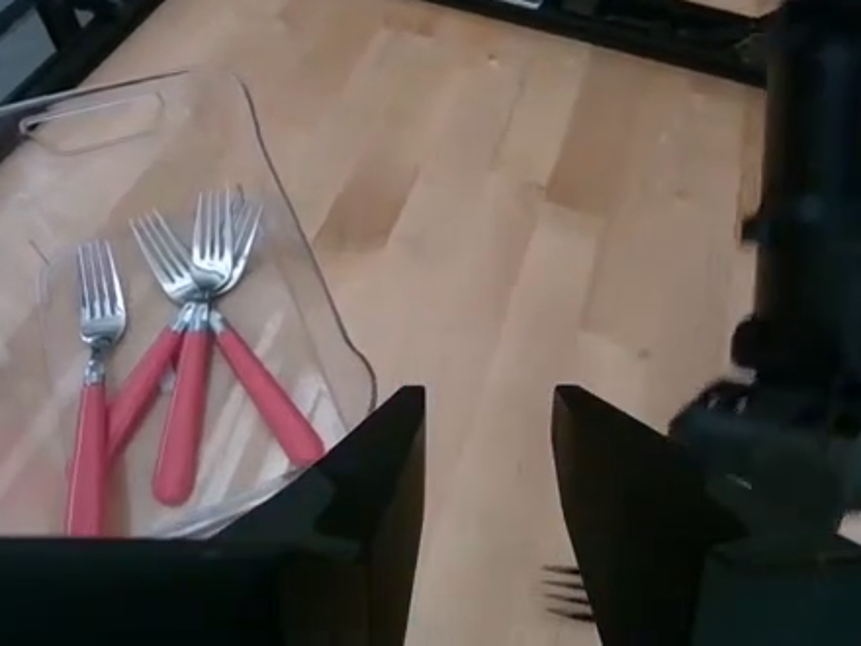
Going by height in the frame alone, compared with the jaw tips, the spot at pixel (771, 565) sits lower.
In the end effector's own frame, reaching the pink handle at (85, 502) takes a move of 184 mm left, 149 mm down and 166 mm forward.
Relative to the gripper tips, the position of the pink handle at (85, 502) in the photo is lower.
